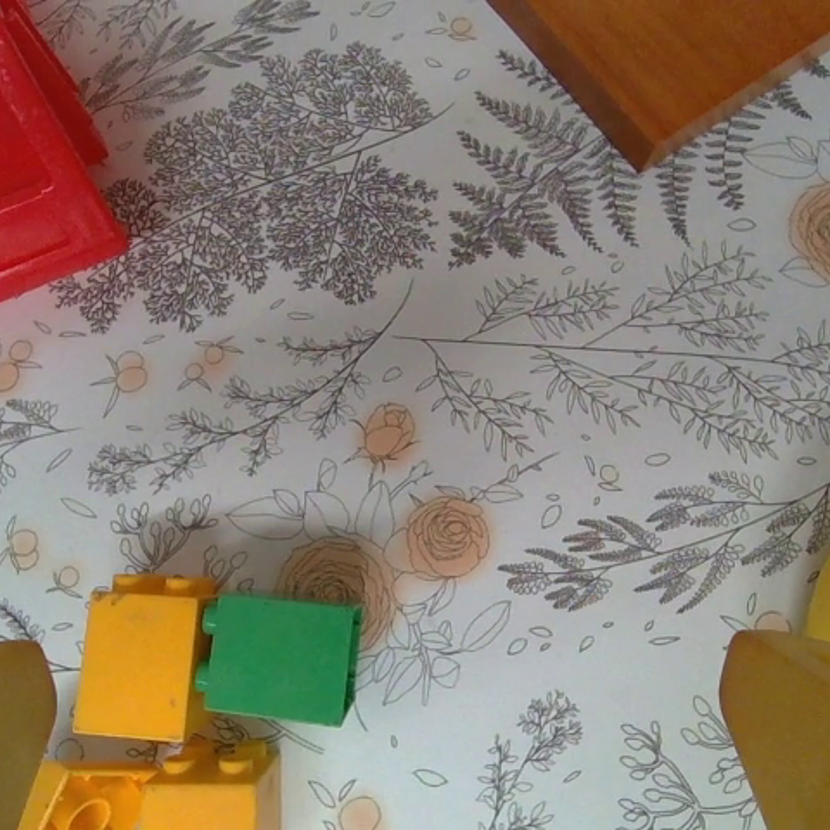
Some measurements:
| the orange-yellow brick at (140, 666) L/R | Left |
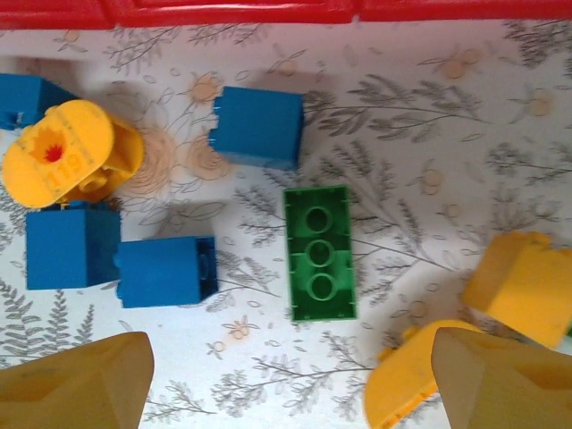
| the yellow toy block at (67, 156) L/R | Left |
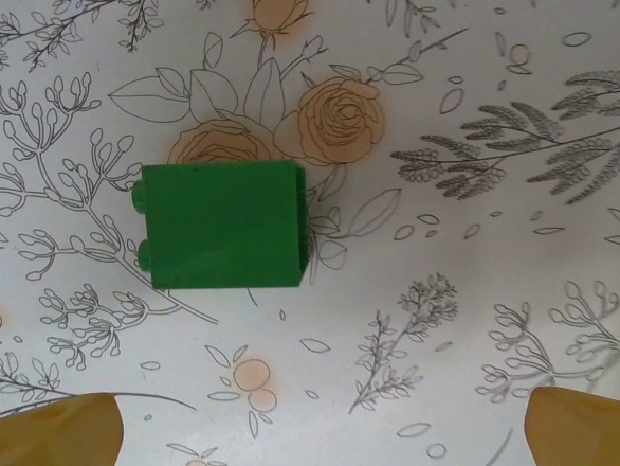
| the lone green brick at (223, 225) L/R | Left |
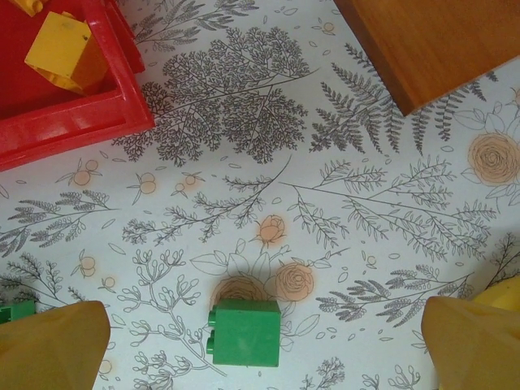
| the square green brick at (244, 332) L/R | Left |
